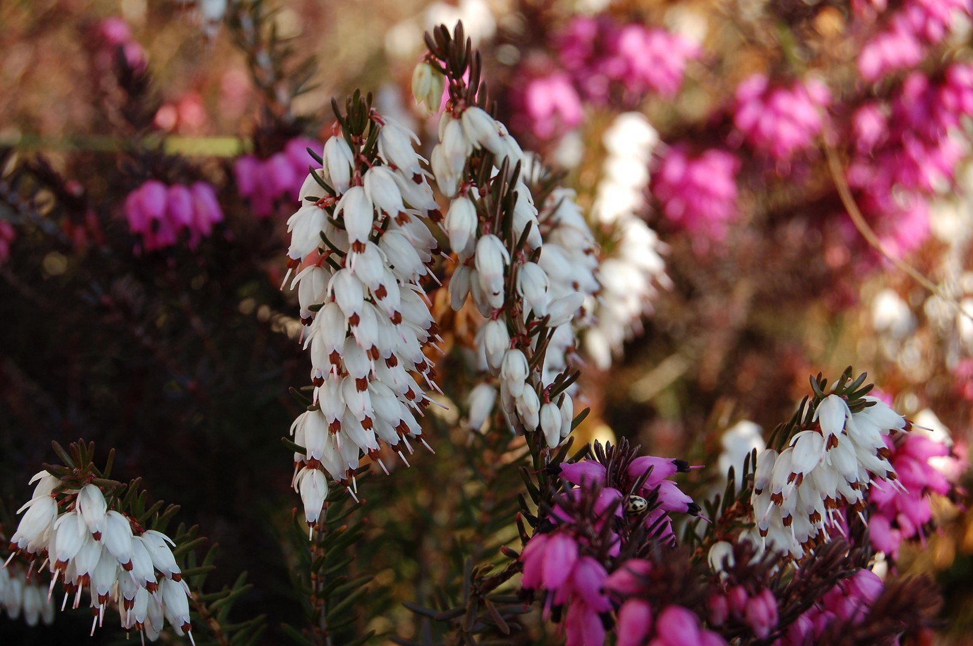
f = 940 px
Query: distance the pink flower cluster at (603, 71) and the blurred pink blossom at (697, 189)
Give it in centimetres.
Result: About 3 cm
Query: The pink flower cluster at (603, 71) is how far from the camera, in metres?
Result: About 0.19 m
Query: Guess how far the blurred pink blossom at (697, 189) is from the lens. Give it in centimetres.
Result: About 18 cm
